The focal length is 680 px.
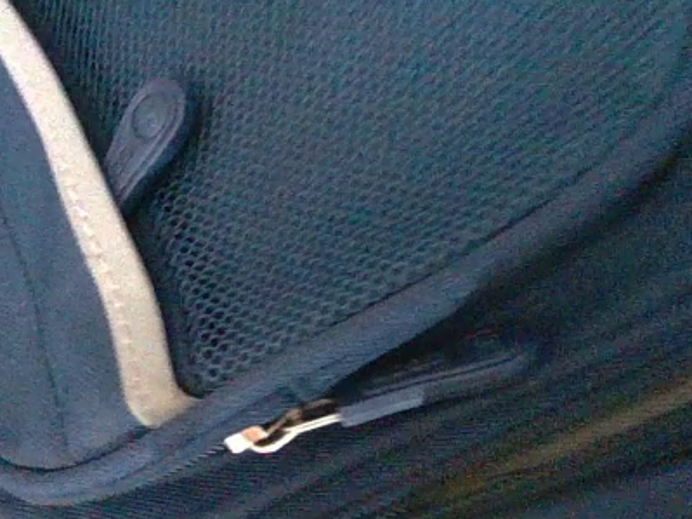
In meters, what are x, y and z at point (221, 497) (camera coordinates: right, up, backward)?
(-0.021, -0.041, -0.112)

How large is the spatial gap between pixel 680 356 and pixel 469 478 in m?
0.04

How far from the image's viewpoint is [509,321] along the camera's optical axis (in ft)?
0.33

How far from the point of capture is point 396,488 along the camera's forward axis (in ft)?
0.36

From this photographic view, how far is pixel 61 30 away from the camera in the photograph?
12.3 cm

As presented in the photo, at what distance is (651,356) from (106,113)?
9.4cm

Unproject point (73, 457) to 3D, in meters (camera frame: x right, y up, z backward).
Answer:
(-0.048, -0.035, -0.112)

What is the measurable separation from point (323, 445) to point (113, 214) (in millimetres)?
50

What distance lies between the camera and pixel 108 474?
10.8 cm

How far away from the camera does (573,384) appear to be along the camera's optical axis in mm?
100

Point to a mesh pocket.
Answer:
(404, 120)

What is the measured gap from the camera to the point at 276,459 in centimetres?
10.8

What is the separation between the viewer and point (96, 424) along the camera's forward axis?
0.11 m

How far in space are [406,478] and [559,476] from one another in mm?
23

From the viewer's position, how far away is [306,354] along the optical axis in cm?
9.5
